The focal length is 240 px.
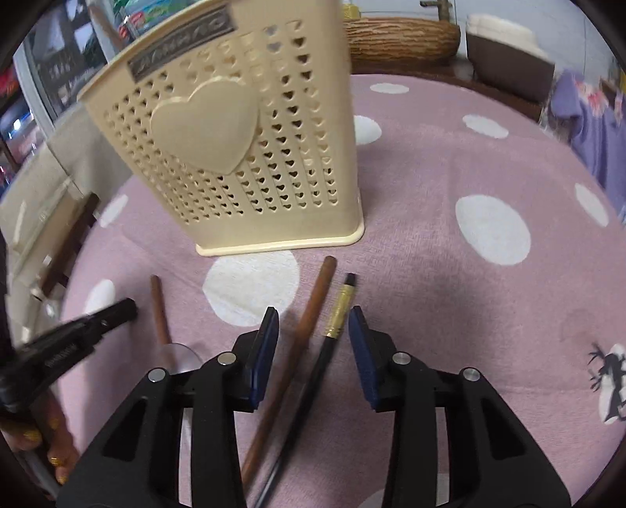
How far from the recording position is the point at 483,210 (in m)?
0.153

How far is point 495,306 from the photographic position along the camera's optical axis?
4.42 inches

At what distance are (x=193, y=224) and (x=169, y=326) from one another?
0.078m

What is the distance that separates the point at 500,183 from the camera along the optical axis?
0.166 metres

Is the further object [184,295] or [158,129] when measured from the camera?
[184,295]

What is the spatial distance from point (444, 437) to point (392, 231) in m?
0.134

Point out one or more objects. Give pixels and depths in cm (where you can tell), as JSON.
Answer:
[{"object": "cream perforated utensil holder", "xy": [235, 137], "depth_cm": 9.6}, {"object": "wooden-handled spoon", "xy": [160, 313], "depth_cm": 15.3}, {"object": "gold band", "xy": [337, 321]}, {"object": "brown wooden stick", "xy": [309, 332], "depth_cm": 12.8}]

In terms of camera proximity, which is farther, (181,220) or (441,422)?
(181,220)

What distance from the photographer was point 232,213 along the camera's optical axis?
0.468 feet

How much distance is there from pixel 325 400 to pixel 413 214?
0.136 m

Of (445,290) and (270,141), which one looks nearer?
(270,141)

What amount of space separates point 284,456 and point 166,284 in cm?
15.6

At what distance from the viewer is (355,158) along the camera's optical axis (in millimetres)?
114

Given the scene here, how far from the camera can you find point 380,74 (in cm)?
40.5

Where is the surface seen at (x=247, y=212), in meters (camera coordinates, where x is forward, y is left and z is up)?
(0.141, 0.040, 0.024)

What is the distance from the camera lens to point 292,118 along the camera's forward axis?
89 millimetres

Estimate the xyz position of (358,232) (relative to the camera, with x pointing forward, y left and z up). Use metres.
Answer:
(0.158, -0.030, 0.013)

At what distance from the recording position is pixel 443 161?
0.635ft
